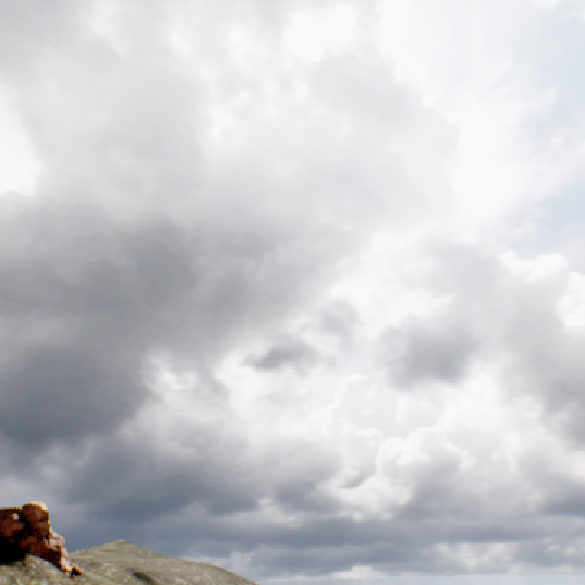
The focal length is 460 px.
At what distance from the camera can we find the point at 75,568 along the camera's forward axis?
6629 centimetres

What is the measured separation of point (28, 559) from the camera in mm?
62660

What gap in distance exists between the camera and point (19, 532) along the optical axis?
66.0 metres

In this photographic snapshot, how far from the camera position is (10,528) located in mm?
65506
